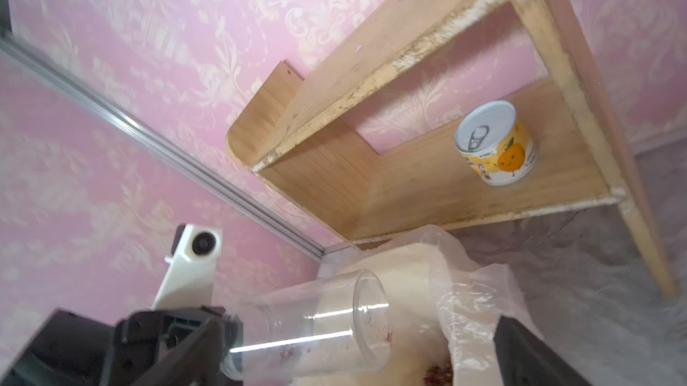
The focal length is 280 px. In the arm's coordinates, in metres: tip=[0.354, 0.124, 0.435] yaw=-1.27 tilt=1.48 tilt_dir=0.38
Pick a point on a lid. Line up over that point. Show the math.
Lid: at (488, 123)
Spot straight below the gripper: below the picture
Error right in the picture ≈ 0.089 m
Error up in the picture ≈ 0.259 m
Picture right, in the arm's axes = (cos(yaw), sin(yaw)) = (cos(-1.27), sin(-1.27)) = (0.296, -0.955)
Picture up, in the arm's axes = (-sin(yaw), cos(yaw)) = (0.955, 0.296)
Move = error right × picture right + error up × picture up = 0.089 × (0.296, -0.955) + 0.259 × (0.955, 0.296) = (0.274, -0.008) m
Target = tip + move = (0.354, 0.124) + (0.274, -0.008) = (0.628, 0.116) m
Length of the move = √(0.274² + (-0.008)²) = 0.274 m
Lined up before moving (within 0.02 m)? 0.274 ≥ 0.02, so no
